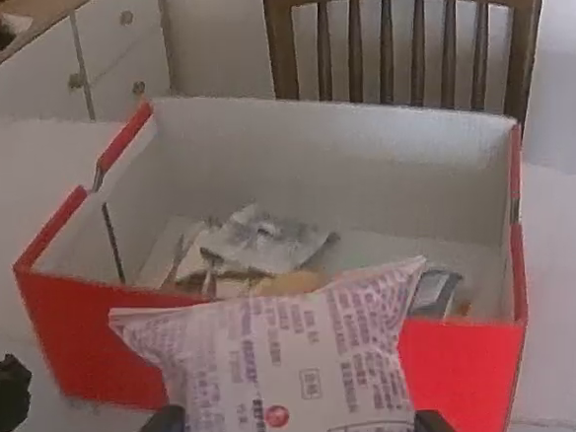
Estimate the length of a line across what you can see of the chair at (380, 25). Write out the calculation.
Real size ≈ 45.0 cm
Edges: (262, 14), (537, 40)
Size in the image = √((537 - 262)² + (40 - 14)²) = 276 px
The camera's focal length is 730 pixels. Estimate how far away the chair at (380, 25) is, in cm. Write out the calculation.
Distance from the camera = focal length × real size / size in the image = 730 × 45.0 / 276 = 119.0 cm
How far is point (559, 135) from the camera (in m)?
1.284
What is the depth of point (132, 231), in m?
0.530
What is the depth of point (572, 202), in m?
0.592
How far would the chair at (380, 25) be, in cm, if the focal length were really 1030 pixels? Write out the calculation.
Distance from the camera = focal length × real size / size in the image = 1030 × 45.0 / 276 = 167.9 cm
